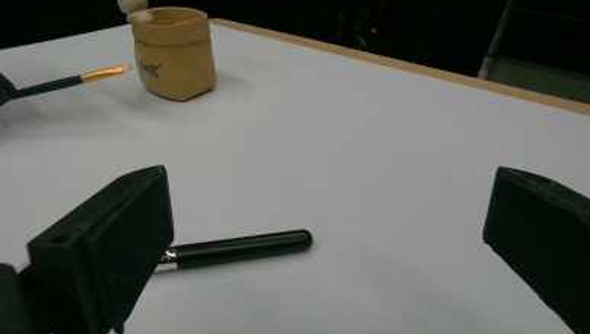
Query: Estimate the distance between the camera and the spot at pixel [589, 241].
Result: around 6.3 cm
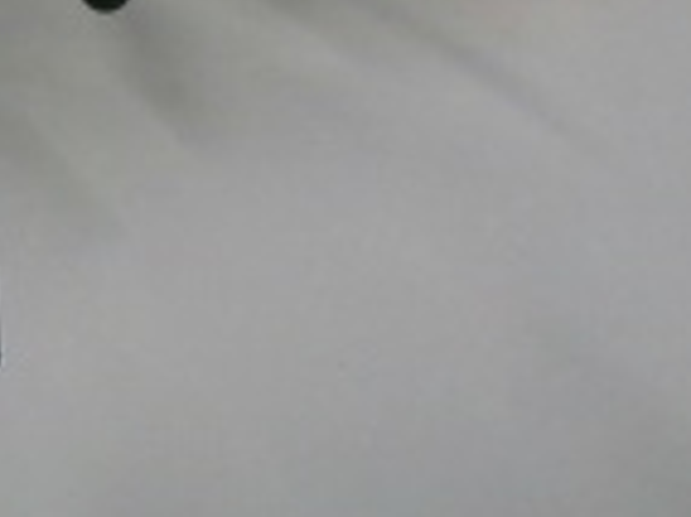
Query: Estimate the distance between the camera and the spot at pixel [413, 306].
Result: around 21.6 cm
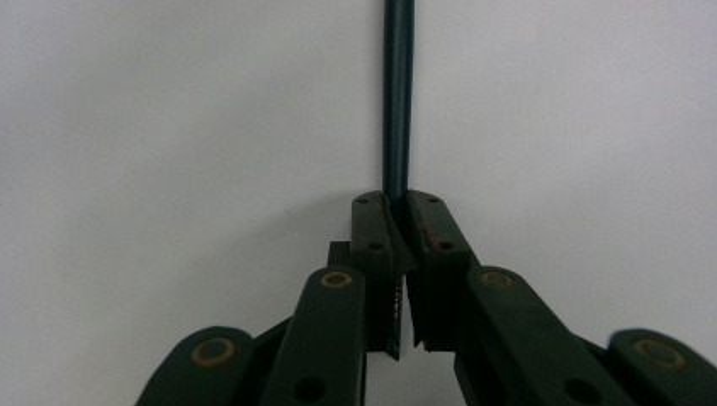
Query: Estimate the distance between the camera and the spot at pixel [401, 315].
Result: around 9.5 cm
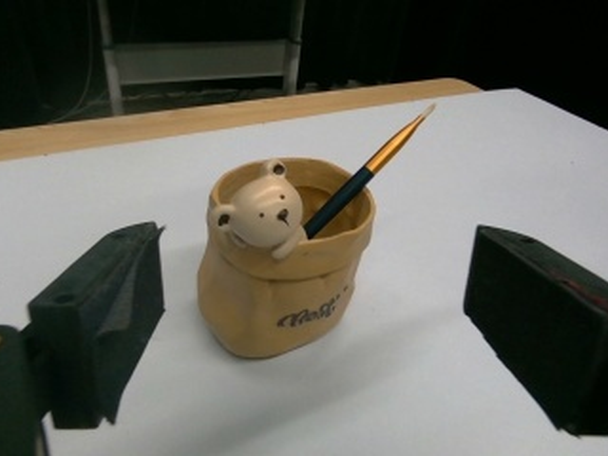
Query: Estimate the distance between the camera and the spot at pixel [215, 88].
Result: around 212.0 cm
